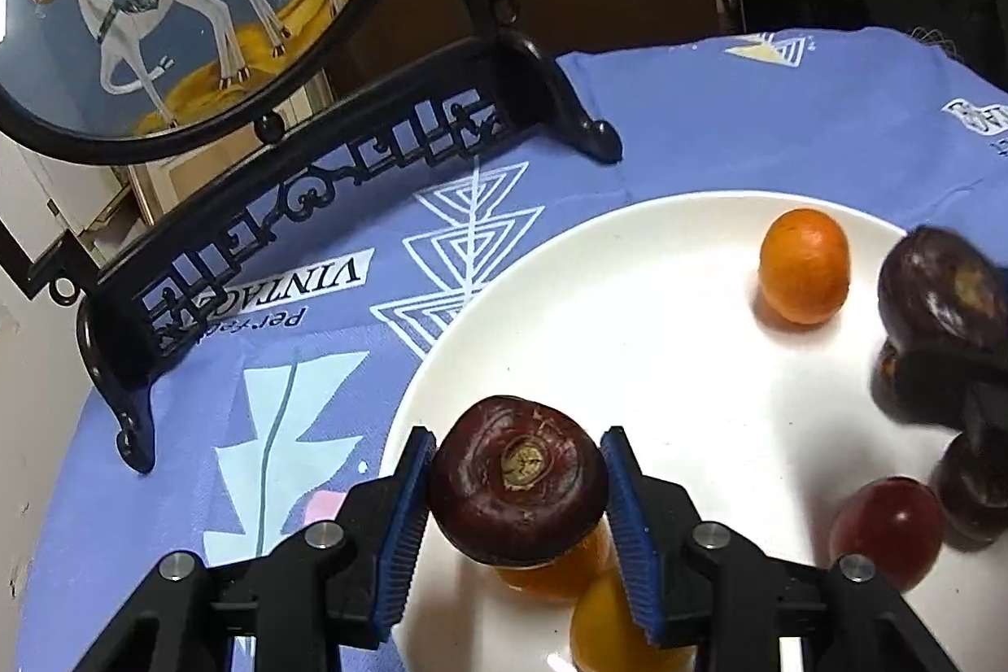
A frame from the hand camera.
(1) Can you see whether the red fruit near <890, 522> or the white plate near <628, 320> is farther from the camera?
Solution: The white plate
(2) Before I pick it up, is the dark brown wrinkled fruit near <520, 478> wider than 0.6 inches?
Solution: Yes
